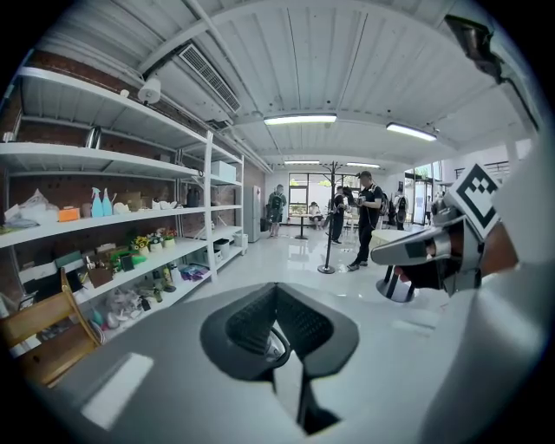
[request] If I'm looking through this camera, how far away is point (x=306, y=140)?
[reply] 3.25 metres.
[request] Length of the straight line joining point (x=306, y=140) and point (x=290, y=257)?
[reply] 3.12 metres.
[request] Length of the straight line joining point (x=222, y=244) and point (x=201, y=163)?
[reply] 1.44 metres.
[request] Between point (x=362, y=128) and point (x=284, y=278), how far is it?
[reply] 3.44 metres.
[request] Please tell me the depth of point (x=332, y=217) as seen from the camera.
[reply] 1.87 metres.
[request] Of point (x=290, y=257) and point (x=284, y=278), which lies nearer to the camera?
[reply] Point (x=284, y=278).
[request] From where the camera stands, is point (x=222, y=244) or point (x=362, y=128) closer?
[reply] Point (x=222, y=244).
